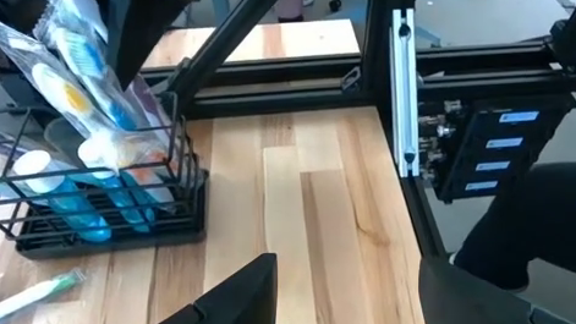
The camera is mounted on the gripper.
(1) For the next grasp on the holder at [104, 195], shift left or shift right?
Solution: Left
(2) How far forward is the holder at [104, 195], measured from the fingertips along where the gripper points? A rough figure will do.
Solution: 7in
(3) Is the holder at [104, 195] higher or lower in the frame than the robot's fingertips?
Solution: Higher
